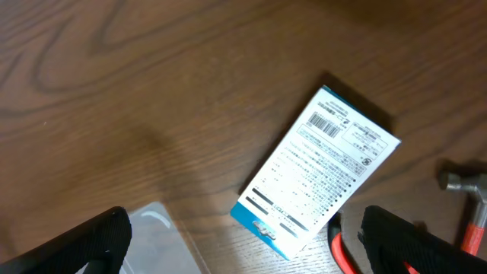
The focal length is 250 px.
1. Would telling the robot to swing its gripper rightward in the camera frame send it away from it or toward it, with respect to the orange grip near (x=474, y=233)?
Toward it.
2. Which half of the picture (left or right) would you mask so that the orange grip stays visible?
Left.
